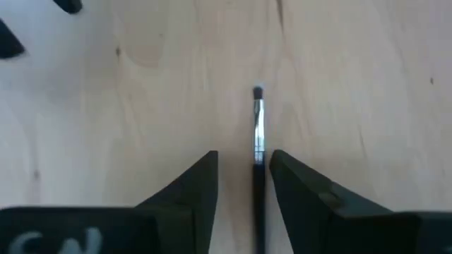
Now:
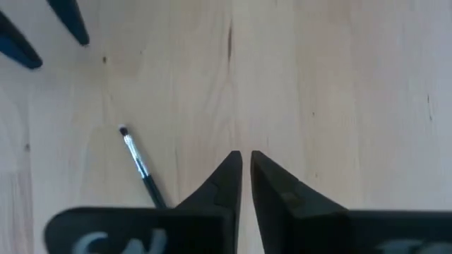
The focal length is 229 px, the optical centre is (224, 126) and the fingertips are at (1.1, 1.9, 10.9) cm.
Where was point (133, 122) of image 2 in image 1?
[159, 126]
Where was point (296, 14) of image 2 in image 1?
out of view
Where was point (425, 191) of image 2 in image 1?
out of view
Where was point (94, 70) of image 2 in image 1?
[107, 68]
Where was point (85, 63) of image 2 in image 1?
[95, 61]
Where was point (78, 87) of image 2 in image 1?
[89, 92]
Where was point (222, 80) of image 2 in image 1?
[277, 50]
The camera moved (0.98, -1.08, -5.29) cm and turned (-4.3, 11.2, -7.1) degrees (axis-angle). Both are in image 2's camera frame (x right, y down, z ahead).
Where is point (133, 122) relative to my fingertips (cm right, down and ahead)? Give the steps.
In image 1: (159, 126)
Lens distortion: small
Corrected for the turn = (159, 126) rotated by (4.3, -11.2, 7.1) degrees = (108, 96)
Disparity in y = 96 − 122 = -26 px
Pixels from centre = 96 − 126 = -30 px
Depth = (focal length × move down − pixels from centre × move ahead) / disparity = (229 × (-1.08) − (-30) × (-5.29)) / (-26) = (-247.32 − 158.7) / (-26) = -406.02 / (-26) = 15.6 cm
Right of the camera = (x − centre x) × depth / focal length = (133 − 224) × 15.6 / 229 = -6.2 cm
Down from the camera = (y − centre y) × depth / focal length = (122 − 126) × 15.6 / 229 = -0.3 cm
Offset = (right, down, depth) − fingertips = (-6.2, -0.3, 15.6) − (1.1, 1.9, 10.9) = (-7.3, -2.2, 4.7) cm
Would closing now pinch that exact spot? no
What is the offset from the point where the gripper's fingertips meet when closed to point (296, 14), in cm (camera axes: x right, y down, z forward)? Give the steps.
In image 1: out of view, so can't triangulate
Estimated depth ≈ 17.9 cm
Right of the camera = (x − centre x) × depth / focal length = (296 − 224) × 17.9 / 229 = 5.6 cm
Down from the camera = (y − centre y) × depth / focal length = (14 − 126) × 17.9 / 229 = -8.8 cm
Offset = (right, down, depth) − fingertips = (5.6, -8.8, 17.9) − (1.1, 1.9, 10.9) = (4.5, -10.7, 7.0) cm
Would closing now pinch that exact spot? no
